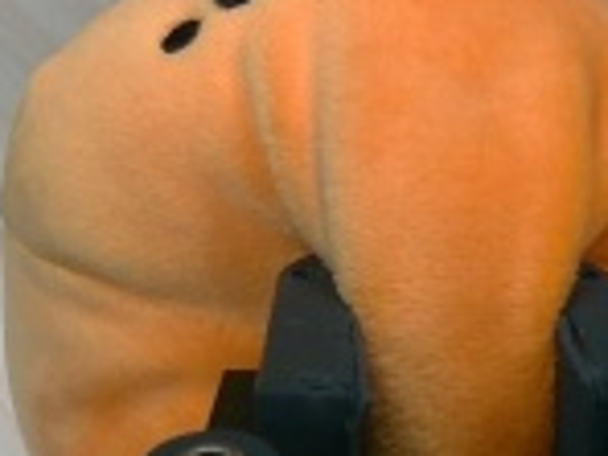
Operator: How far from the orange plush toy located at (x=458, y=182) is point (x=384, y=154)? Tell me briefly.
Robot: Approximately 0.3 in.
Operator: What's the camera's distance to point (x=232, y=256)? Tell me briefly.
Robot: Looks like 3.8 in.
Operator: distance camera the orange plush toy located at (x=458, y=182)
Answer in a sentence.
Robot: The depth is 3.3 in.
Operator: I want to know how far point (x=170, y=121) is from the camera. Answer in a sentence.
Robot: I'd say 3.8 in.
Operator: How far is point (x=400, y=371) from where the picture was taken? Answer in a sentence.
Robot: It's 3.3 in away.
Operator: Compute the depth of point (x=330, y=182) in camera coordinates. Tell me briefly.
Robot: Depth: 3.4 in.
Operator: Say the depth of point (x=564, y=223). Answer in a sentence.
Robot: I'd say 3.3 in.
